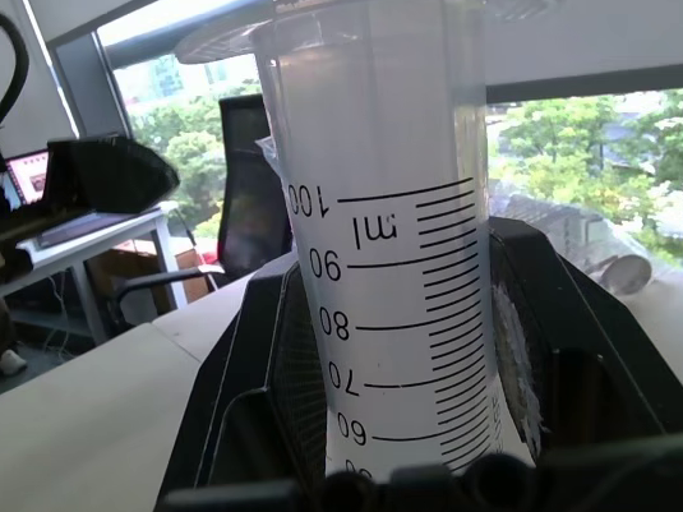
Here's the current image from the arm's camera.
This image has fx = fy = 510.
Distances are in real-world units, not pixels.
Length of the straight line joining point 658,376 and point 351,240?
About 4.5 centimeters

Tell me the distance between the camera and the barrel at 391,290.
About 7.9 centimeters

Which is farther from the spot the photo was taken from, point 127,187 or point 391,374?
Point 127,187

